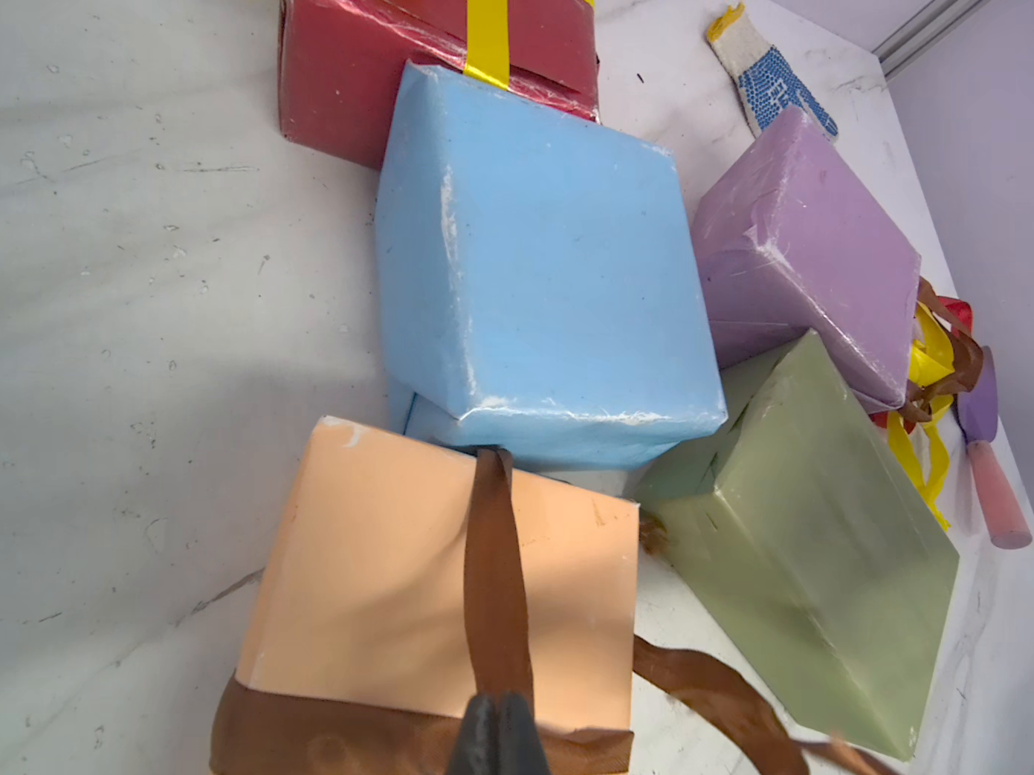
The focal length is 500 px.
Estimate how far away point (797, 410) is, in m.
0.260
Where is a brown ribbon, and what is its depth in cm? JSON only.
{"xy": [280, 738], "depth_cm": 13.2}
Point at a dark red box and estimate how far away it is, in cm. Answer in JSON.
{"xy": [349, 44], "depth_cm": 19.3}
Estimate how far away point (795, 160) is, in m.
0.295
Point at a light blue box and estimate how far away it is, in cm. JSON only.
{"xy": [548, 351], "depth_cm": 18.2}
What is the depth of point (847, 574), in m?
0.254
